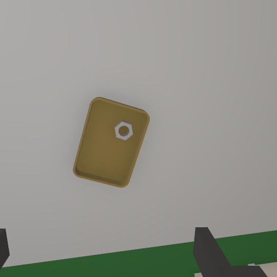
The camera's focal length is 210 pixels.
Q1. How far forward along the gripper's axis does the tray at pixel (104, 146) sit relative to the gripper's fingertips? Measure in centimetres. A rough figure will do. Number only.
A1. 15

